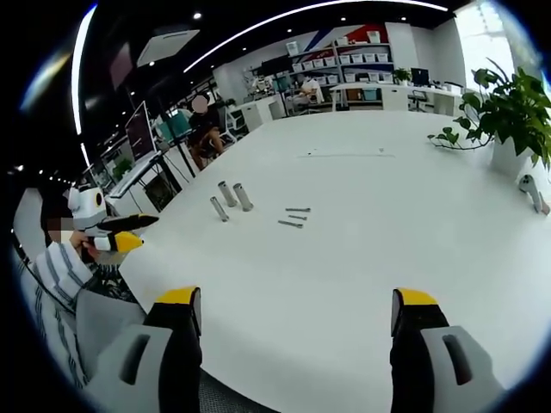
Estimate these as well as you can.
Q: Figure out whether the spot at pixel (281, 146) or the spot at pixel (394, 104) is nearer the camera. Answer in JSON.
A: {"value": "spot at pixel (281, 146)"}
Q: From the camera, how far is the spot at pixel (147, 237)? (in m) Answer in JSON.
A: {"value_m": 0.46}
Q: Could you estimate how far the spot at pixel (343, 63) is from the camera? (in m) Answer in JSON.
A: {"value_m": 3.44}
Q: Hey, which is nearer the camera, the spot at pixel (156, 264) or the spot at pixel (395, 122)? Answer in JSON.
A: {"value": "spot at pixel (156, 264)"}
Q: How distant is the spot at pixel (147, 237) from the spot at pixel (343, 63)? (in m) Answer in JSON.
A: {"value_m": 5.31}
